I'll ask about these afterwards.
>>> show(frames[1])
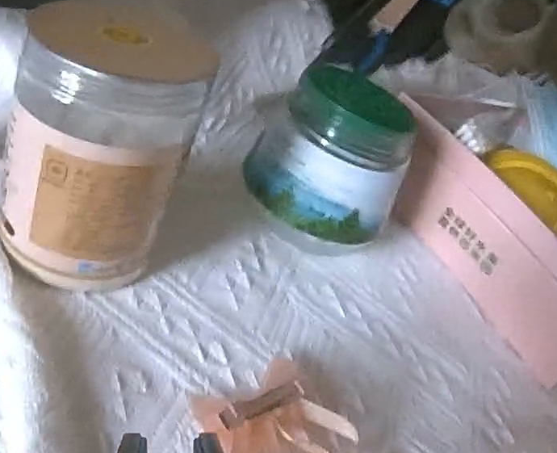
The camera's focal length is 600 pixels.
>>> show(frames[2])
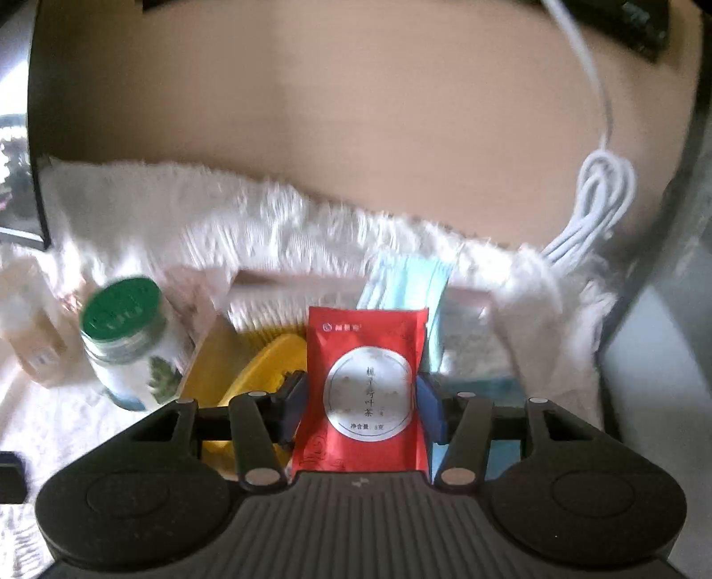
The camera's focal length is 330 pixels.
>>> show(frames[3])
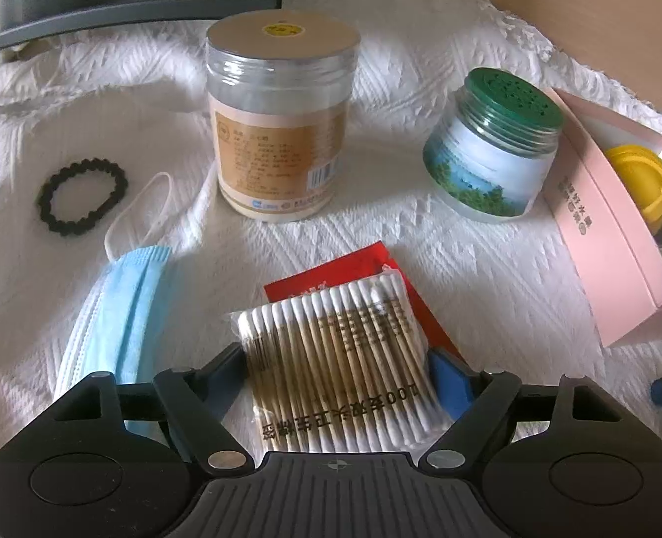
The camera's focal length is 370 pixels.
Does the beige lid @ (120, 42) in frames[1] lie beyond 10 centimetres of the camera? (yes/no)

yes

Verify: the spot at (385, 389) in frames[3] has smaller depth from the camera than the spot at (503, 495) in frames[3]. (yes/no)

no

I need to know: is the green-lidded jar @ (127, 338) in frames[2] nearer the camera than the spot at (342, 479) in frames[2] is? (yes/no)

no

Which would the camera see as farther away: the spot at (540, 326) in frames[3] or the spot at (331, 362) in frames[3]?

the spot at (540, 326) in frames[3]

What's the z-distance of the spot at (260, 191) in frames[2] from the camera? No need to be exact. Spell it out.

twenty-eight centimetres

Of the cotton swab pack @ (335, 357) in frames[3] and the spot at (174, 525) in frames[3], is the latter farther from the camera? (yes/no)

no

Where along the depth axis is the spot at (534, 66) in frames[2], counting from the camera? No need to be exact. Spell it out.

nineteen centimetres

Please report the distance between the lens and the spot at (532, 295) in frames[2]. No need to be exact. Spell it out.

twenty-six centimetres

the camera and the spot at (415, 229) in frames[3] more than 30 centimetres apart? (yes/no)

no

